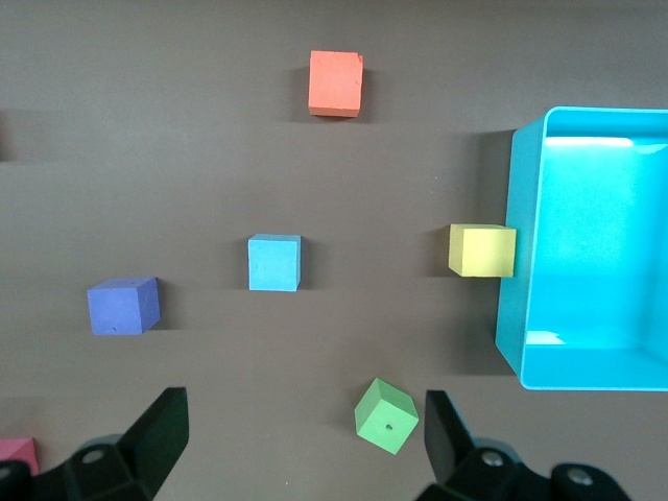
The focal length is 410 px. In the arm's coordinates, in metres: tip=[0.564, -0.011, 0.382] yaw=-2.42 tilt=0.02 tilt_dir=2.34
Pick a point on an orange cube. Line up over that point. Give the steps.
Orange cube: pixel (335, 82)
Where the gripper would land: (325, 257)
Offset right in the image ≈ 0.016 m
Offset up in the image ≈ 0.209 m
Image right, in the arm's axes = (cos(yaw), sin(yaw)) = (cos(-2.42), sin(-2.42)) = (-0.751, -0.661)
Image up, in the arm's axes = (-sin(yaw), cos(yaw)) = (0.661, -0.751)
Move = offset right × image right + offset up × image up = 0.016 × (-0.751, -0.661) + 0.209 × (0.661, -0.751) = (0.126, -0.168) m
Goal = tip + move = (0.564, -0.011) + (0.126, -0.168) = (0.690, -0.179) m
Length of the move = √(0.126² + (-0.168)²) = 0.210 m
Lined up before the move (within 0.02 m)? 0.210 ≥ 0.02, so no
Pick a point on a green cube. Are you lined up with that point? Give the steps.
Green cube: pixel (386, 412)
Where the gripper would land: (325, 257)
Offset right in the image ≈ 0.077 m
Offset up in the image ≈ -0.200 m
Image right, in the arm's axes = (cos(yaw), sin(yaw)) = (cos(-2.42), sin(-2.42)) = (-0.751, -0.661)
Image up, in the arm's axes = (-sin(yaw), cos(yaw)) = (0.661, -0.751)
Move = offset right × image right + offset up × image up = 0.077 × (-0.751, -0.661) + (-0.200) × (0.661, -0.751) = (-0.190, 0.099) m
Goal = tip + move = (0.564, -0.011) + (-0.190, 0.099) = (0.374, 0.088) m
Length of the move = √((-0.190)² + 0.099²) = 0.214 m
Lined up (within 0.02 m)? 0.214 ≥ 0.02, so no
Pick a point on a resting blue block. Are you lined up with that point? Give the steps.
Resting blue block: pixel (123, 307)
Where the gripper would land: (325, 257)
Offset right in the image ≈ -0.250 m
Offset up in the image ≈ -0.050 m
Image right, in the arm's axes = (cos(yaw), sin(yaw)) = (cos(-2.42), sin(-2.42)) = (-0.751, -0.661)
Image up, in the arm's axes = (-sin(yaw), cos(yaw)) = (0.661, -0.751)
Move = offset right × image right + offset up × image up = -0.250 × (-0.751, -0.661) + (-0.050) × (0.661, -0.751) = (0.155, 0.203) m
Goal = tip + move = (0.564, -0.011) + (0.155, 0.203) = (0.719, 0.192) m
Length of the move = √(0.155² + 0.203²) = 0.255 m
Lined up (within 0.02 m)? 0.255 ≥ 0.02, so no
